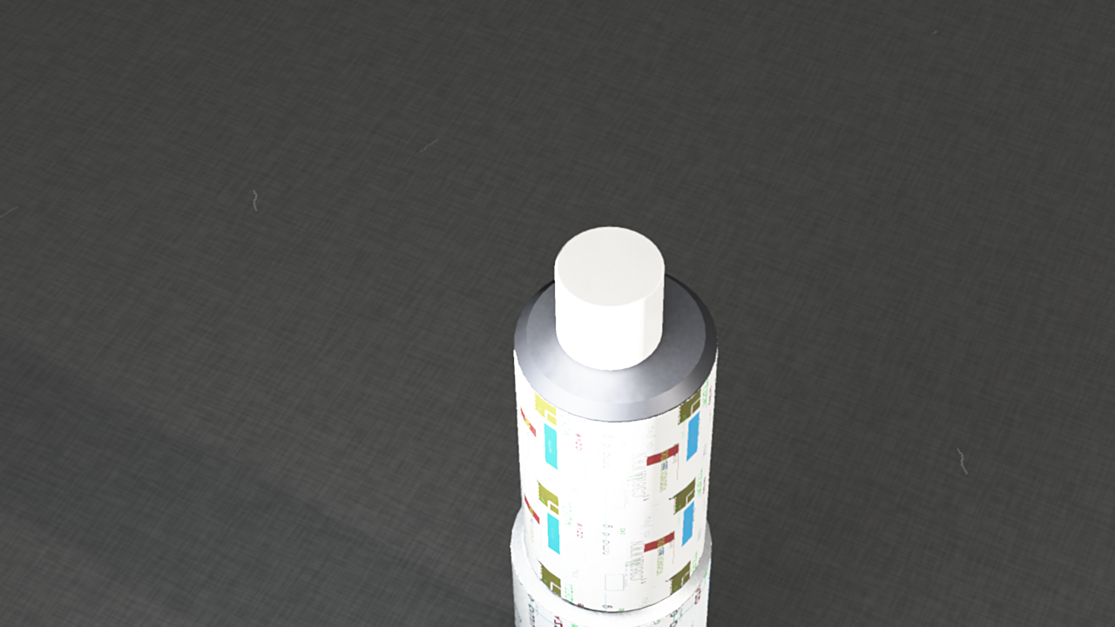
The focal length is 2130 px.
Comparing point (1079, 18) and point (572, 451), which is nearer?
point (572, 451)

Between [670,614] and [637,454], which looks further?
[670,614]

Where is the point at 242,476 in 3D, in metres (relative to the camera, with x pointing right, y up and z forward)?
(-0.151, -0.078, 1.024)

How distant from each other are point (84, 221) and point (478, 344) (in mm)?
228

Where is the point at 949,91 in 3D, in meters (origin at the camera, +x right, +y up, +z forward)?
(0.218, 0.123, 1.184)

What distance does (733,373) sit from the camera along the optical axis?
3.478 feet

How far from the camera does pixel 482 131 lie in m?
1.17

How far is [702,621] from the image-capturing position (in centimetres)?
80.5

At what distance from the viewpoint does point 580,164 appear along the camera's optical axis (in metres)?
1.15

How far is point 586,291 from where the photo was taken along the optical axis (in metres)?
0.66

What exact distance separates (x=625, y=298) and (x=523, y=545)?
15.8 centimetres

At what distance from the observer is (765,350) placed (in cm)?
106.9

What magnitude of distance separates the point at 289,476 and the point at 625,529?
0.34 metres

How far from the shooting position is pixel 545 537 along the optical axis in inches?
29.18

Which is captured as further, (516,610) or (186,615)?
(186,615)

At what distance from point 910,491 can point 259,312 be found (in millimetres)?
340

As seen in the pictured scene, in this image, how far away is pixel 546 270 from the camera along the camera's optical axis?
3.624 feet

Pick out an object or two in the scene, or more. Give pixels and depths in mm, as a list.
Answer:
- can [616,457]: 686 mm
